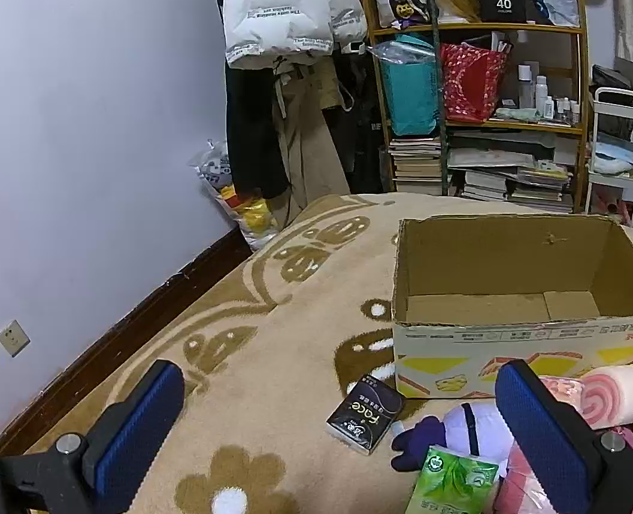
[request] what depth is pixel (207, 249) at
[inches] Digits only.
[reply] 54.6
[request] what depth is pixel (140, 240) at
[inches] Digits only.
[reply] 45.3
[request] what depth is pixel (317, 168) at
[inches] Digits only.
[reply] 49.8
[request] what depth is pixel (200, 40) at
[inches] Digits only.
[reply] 44.8
[request] what depth is pixel (575, 196) at
[inches] Digits only.
[reply] 38.7
[request] what depth is pixel (618, 410) at
[inches] Digits only.
[reply] 7.4
[request] So how far away from us is pixel (402, 272) in this picture, in inches? Digits only.
[reply] 13.8
